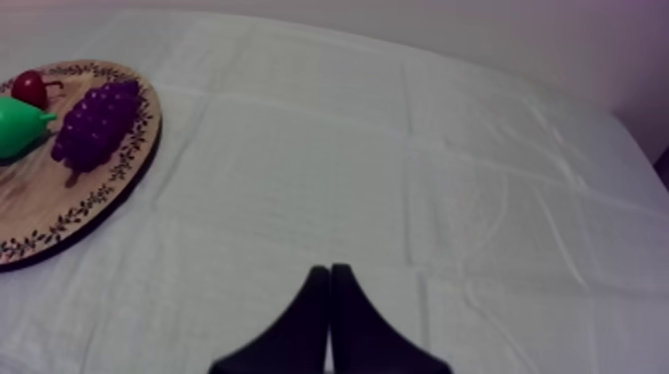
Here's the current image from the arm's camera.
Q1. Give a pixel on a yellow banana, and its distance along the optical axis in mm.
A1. This image doesn't seem to have a yellow banana in it.

Q2. What's the range from the camera to the point at (151, 75)?
A2. 412 mm

